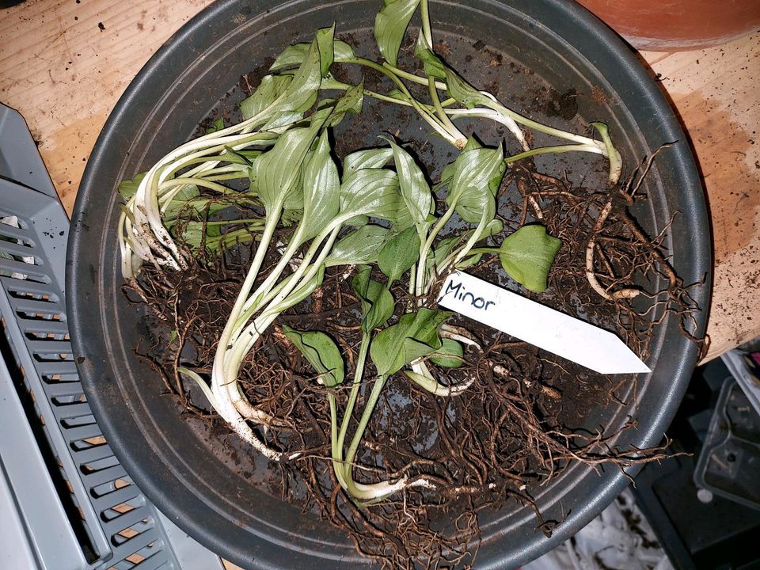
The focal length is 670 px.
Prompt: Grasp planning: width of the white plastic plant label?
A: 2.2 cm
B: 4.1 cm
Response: A

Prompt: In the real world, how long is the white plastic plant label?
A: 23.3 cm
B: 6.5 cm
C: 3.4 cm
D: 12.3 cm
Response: D

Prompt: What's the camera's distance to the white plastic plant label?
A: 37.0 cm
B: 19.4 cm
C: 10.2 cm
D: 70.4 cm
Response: A

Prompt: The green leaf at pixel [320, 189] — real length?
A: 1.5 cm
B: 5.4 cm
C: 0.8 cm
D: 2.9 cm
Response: B

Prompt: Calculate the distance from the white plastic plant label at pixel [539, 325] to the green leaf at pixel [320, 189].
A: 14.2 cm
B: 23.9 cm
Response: A

